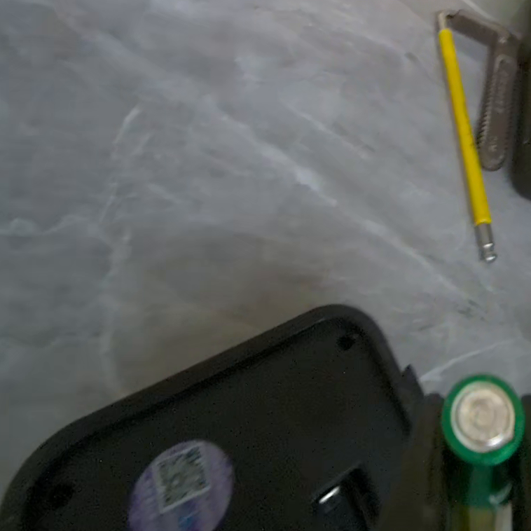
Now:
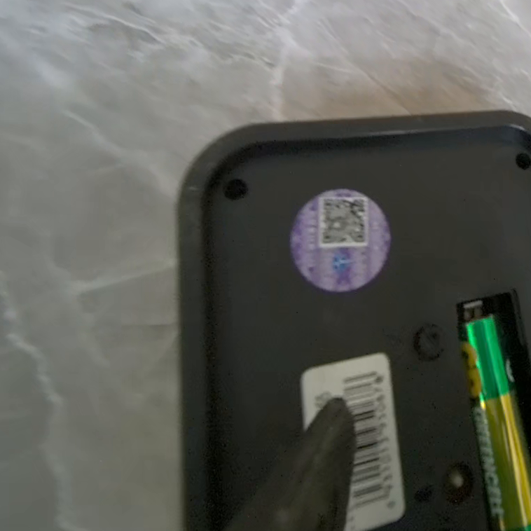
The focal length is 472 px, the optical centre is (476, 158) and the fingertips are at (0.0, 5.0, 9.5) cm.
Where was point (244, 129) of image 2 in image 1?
[61, 432]
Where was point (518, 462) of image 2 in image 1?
out of view
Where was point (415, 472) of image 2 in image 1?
out of view
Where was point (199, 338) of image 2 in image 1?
out of view
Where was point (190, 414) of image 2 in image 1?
out of view
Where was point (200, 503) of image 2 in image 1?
out of view
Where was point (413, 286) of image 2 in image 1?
[263, 507]
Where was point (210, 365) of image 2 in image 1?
out of view
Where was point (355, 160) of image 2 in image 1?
[183, 411]
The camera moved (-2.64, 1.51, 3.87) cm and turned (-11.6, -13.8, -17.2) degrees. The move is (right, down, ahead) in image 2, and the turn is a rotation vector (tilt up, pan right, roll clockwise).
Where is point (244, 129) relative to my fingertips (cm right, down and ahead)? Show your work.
Same point in image 1: (61, 432)
Lens distortion: small, but non-square pixels can throw off triangulation
Depth by eye: about 11.2 cm
Right of the camera = (x - centre x) * depth / focal length = (244 - 476) * 11.2 / 472 = -5.5 cm
Down from the camera = (y - centre y) * depth / focal length = (129 - 158) * 11.2 / 472 = -0.7 cm
Offset = (right, down, depth) - fingertips = (-5.5, -0.7, 11.2) - (0.0, 5.0, 9.5) = (-5.5, -5.7, 1.7) cm
Between the fingers? no
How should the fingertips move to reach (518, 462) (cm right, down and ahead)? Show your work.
Same point in image 1: out of view, so can't triangulate
Depth by eye: about 11.4 cm
Right of the camera: about 1.0 cm
Down from the camera: about 6.9 cm
Offset = (right, down, depth) - fingertips = (1.0, 6.9, 11.4) - (0.0, 5.0, 9.5) = (1.0, 1.9, 1.9) cm
Between the fingers? no
